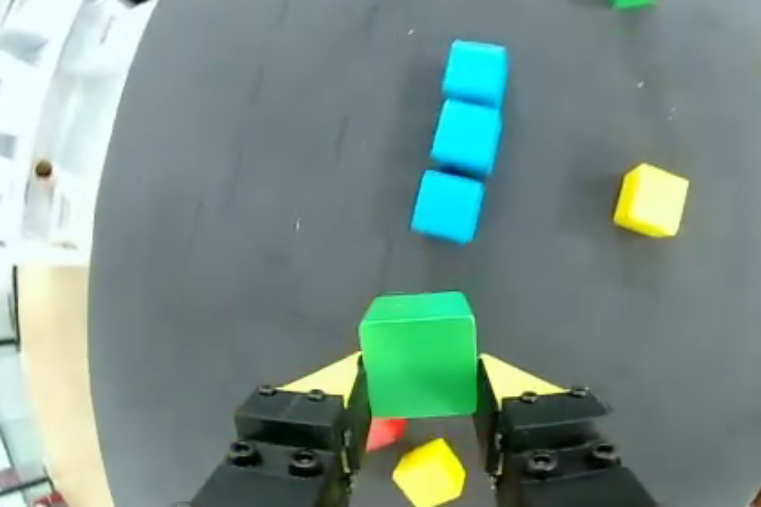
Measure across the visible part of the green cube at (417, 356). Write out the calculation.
Real span ≈ 3.2 cm
Endpoints: (361, 359), (477, 353)
Apparent span = √((477 − 361)² + (359 − 353)²) = 116 px
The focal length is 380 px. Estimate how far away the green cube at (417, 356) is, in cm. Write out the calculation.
Depth = focal length × real span / apparent span = 380 × 3.2 / 116 = 10.5 cm
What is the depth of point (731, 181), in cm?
18.3
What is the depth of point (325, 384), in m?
0.085
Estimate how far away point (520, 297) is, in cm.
20.9
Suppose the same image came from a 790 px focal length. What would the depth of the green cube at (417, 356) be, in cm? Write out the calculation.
Depth = focal length × real span / apparent span = 790 × 3.2 / 116 = 21.8 cm
